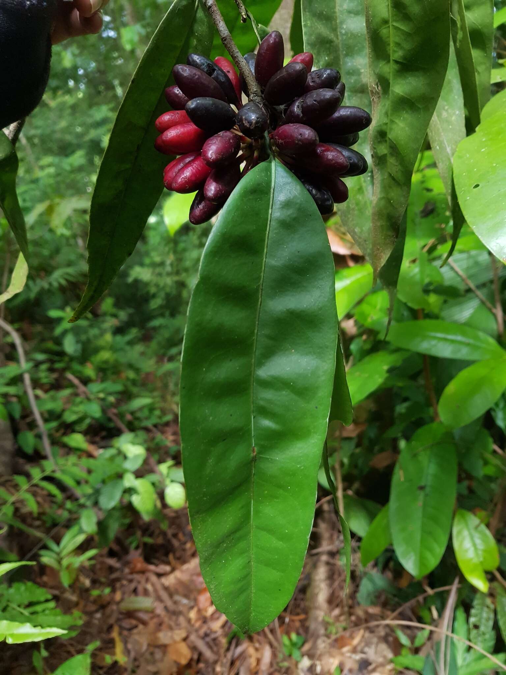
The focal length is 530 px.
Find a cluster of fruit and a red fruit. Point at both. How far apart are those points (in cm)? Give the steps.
Cluster of fruit: at (245, 128), depth ≈ 25.6 cm
Red fruit: at (269, 57), depth ≈ 27.9 cm
Difference in the image plane ≈ 4.7 cm
Depth difference = 27.9 - 25.6 = 2.3 cm
Total distance = √(difference in the image plane² + depth difference²) = √(4.7² + 2.3²) = 5.2 cm
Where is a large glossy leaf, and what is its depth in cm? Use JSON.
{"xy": [258, 392], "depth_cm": 26.3}
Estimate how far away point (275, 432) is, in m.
0.261
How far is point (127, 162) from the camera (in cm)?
31.6
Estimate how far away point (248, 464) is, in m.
0.260
